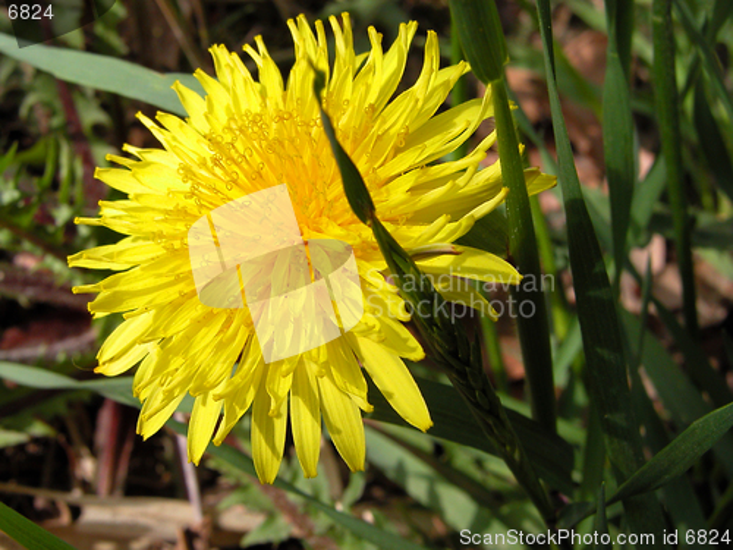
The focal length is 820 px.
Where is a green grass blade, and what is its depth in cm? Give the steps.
Location: (472, 436)
Opposite edges: (370, 389), (572, 462)
Size in pixels = √((572 − 370)² + (462 − 389)²) = 215 px
Real size ≈ 2.1 cm
Depth = focal length × real size ÷ size in pixels = 820 × 2.1 ÷ 215 = 8.0 cm
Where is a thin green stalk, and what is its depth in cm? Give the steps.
Location: (527, 267)
Opposite edges: (500, 79), (547, 429)
Size in pixels = √((547 − 500)² + (429 − 79)²) = 353 px
Real size ≈ 3.2 cm
Depth = focal length × real size ÷ size in pixels = 820 × 3.2 ÷ 353 = 7.4 cm
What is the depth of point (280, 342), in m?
0.077
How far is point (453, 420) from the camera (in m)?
0.079
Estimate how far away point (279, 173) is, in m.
0.084
